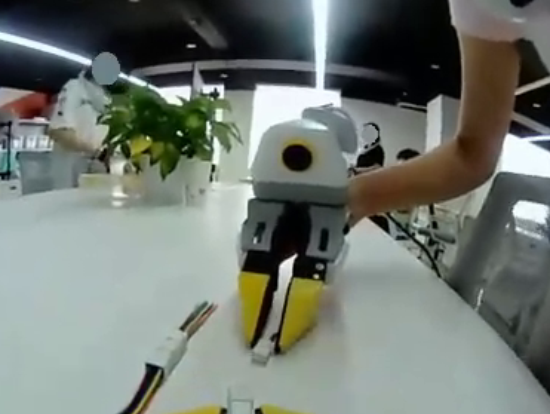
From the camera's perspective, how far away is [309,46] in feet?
14.669

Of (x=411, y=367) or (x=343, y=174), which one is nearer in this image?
(x=411, y=367)

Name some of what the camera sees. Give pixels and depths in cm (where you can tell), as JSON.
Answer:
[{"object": "spare cable", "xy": [140, 398]}, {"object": "potted plant", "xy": [166, 131], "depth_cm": 72.0}]

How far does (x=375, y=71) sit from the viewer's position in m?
4.767

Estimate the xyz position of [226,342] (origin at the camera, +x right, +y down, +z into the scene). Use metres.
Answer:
(-0.029, 0.081, 0.174)

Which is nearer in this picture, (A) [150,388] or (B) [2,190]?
(A) [150,388]

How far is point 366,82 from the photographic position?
17.543 ft

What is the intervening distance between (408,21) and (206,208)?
391.1 centimetres

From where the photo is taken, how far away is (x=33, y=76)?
4.165 meters

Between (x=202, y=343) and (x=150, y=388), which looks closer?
(x=150, y=388)

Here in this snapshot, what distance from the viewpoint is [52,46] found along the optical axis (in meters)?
3.315

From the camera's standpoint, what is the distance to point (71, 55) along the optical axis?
12.319 feet

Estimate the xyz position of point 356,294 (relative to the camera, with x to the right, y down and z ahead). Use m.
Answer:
(0.078, 0.080, 0.281)

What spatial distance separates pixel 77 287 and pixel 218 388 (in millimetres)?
167

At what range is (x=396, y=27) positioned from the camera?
11.186 ft

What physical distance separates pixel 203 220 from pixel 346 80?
5637 millimetres

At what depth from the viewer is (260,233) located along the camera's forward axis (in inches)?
9.14

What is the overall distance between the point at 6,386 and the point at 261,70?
6.160 m
